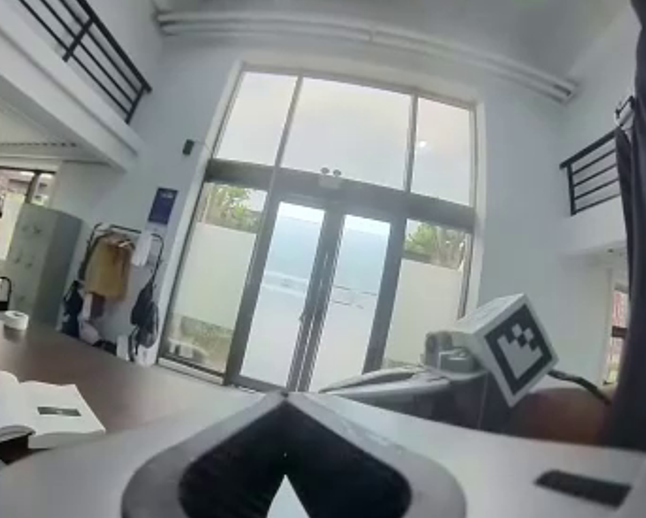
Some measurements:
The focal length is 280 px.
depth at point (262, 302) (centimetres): 328
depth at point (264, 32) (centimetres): 335
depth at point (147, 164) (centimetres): 316
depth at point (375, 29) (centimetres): 316
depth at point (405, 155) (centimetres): 364
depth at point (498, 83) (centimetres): 353
